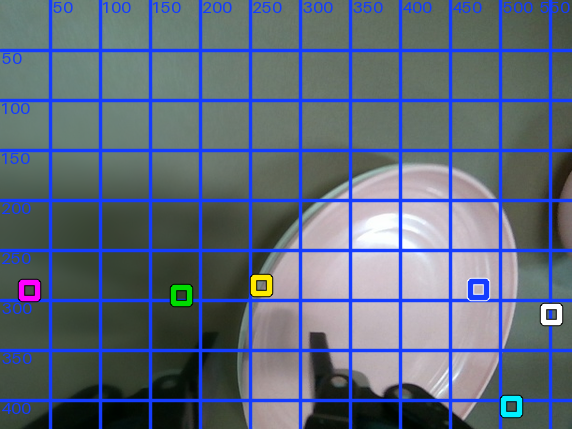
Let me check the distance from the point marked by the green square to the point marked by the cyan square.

31.6 cm.

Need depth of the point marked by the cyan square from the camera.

31.9 cm.

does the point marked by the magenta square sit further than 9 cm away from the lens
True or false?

True.

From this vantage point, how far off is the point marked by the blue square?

24.2 cm.

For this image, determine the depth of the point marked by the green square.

18.5 cm.

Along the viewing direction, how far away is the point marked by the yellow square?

18.2 cm.

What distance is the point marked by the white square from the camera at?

31.8 cm.

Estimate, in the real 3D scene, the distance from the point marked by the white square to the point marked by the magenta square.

38.8 cm.

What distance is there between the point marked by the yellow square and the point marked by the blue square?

15.5 cm.

